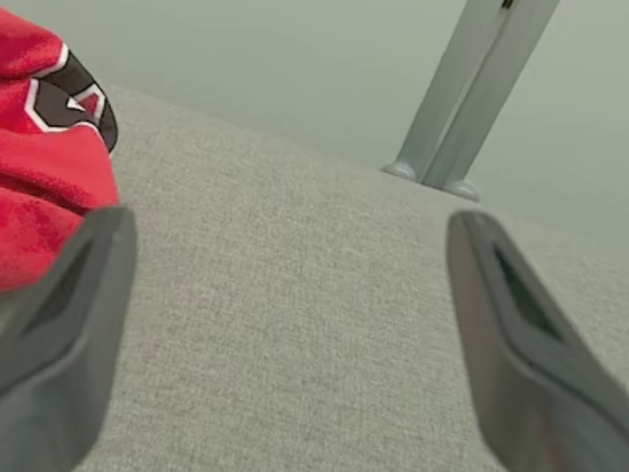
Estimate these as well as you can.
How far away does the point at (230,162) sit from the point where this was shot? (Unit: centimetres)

43.1 cm

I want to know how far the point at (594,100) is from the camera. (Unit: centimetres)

78.1 cm

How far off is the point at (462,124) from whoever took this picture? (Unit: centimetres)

80.0 cm

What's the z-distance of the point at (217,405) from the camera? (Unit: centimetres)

28.2 cm

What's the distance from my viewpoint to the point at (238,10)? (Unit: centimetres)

73.8 cm

